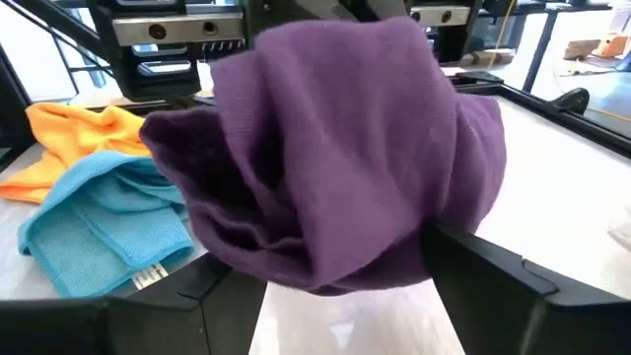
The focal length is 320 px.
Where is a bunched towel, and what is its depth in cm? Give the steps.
Pixel: (335, 148)
Edge pixels: (214, 254), (443, 75)
Apparent size = √((443 − 214)² + (254 − 75)²) = 291 px
True size ≈ 7.2 cm
Depth = focal length × true size ÷ apparent size = 320 × 7.2 ÷ 291 = 7.9 cm
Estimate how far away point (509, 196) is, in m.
0.319
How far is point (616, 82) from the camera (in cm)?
310.7
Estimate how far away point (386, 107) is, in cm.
8.1
